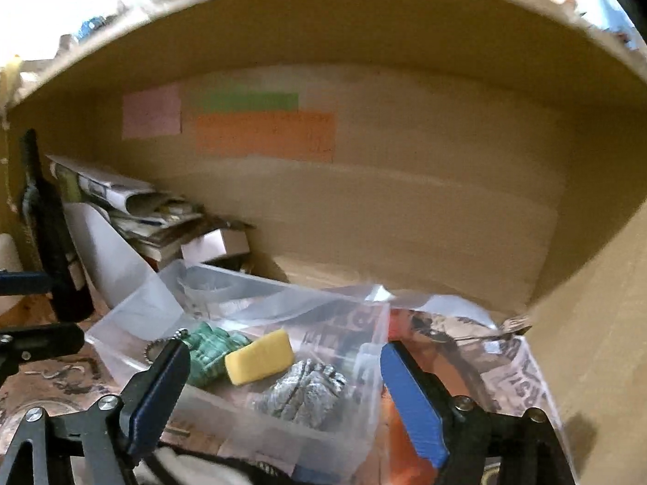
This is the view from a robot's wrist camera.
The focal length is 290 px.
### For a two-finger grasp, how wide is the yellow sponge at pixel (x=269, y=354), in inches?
1.4 inches

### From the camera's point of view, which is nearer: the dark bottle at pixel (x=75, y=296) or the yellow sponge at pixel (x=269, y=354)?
the yellow sponge

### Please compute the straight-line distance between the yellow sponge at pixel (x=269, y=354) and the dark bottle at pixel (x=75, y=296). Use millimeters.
302 millimeters

